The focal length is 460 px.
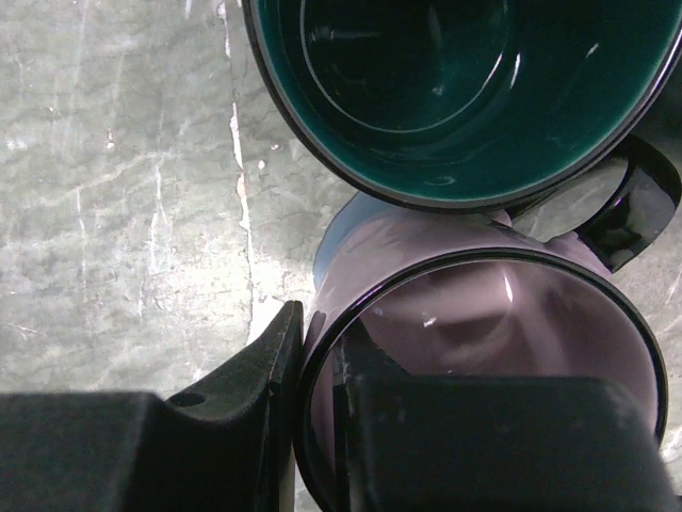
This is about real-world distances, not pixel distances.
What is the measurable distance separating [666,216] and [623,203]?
0.037 ft

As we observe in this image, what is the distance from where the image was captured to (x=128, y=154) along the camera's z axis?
7.11 inches

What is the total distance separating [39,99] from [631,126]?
7.60 inches

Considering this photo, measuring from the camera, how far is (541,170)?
0.103 metres

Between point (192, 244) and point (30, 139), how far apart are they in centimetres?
7.3

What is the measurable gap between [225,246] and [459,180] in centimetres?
11.3

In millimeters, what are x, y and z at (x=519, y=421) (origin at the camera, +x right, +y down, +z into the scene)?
(13, 12, 32)

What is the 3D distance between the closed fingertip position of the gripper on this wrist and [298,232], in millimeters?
55

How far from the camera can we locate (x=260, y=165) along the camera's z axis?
0.185m

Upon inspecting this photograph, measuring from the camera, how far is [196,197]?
0.188 metres

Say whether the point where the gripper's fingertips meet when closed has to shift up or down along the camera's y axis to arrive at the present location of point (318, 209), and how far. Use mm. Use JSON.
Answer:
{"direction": "up", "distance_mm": 37}

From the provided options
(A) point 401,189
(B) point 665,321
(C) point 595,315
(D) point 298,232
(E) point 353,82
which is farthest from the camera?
(B) point 665,321

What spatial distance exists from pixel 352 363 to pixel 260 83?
0.124 metres

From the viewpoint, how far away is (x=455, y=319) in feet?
0.584

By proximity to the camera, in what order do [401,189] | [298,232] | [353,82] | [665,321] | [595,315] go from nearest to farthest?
[401,189], [595,315], [353,82], [298,232], [665,321]

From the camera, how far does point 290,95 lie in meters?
0.093

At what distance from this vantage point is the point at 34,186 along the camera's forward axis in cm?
18.3

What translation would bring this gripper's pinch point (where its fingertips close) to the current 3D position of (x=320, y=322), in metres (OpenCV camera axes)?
(0.001, -0.001, -0.034)

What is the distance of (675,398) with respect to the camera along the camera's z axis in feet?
0.768

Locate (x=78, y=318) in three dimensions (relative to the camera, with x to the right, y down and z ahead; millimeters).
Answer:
(-116, 27, 202)

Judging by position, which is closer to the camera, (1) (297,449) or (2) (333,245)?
(1) (297,449)

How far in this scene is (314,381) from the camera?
0.108 metres

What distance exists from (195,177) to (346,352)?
4.62 inches

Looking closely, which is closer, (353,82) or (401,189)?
(401,189)

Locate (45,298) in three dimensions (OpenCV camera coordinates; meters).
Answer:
(-0.128, 0.018, 0.198)

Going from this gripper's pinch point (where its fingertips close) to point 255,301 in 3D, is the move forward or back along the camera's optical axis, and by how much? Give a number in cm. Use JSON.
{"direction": "forward", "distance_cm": 5.5}
